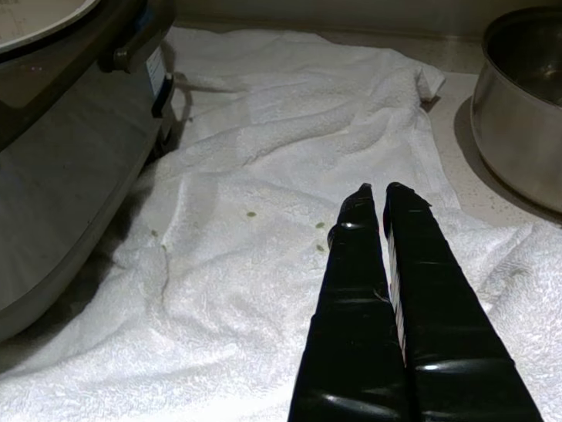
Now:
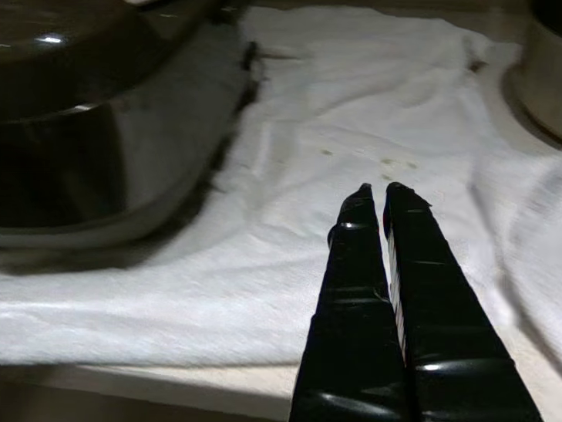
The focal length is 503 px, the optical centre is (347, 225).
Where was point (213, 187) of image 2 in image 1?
[112, 261]
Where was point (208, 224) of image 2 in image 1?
[99, 315]
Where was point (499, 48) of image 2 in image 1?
[454, 79]
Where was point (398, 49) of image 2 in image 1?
[343, 84]
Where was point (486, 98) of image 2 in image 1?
[439, 141]
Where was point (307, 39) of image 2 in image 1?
[242, 69]
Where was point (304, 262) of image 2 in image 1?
[212, 368]
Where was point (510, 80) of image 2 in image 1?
[466, 119]
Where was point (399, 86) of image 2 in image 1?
[342, 128]
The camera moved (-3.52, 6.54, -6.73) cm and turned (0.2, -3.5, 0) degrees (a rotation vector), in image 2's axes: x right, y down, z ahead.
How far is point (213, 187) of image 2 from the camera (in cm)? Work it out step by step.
Match in image 1: (112, 261)
Lens distortion: small
With the camera's turn undone = (112, 261) rotated by (-0.2, 3.5, 0) degrees = (148, 262)
Parallax in y = 262 - 187 = 75 px
Pixels from centre = 262 - 225 = 37 px
Depth = (focal length * move down - pixels from centre * move ahead) / parallax = (503 * 6.54 - 37 * (-6.73)) / 75 = (3289.62 - (-249.01)) / 75 = 3538.63 / 75 = 47.2 cm
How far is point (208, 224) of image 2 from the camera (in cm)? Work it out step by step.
Match in image 1: (99, 315)
Lens distortion: small
With the camera's turn undone = (99, 315) rotated by (-0.2, 3.5, 0) degrees = (136, 314)
Parallax in y = 314 - 224 = 90 px
Pixels from centre = 314 - 225 = 89 px
Depth = (focal length * move down - pixels from centre * move ahead) / parallax = (503 * 6.54 - 89 * (-6.73)) / 90 = (3289.62 - (-598.97)) / 90 = 3888.59 / 90 = 43.2 cm
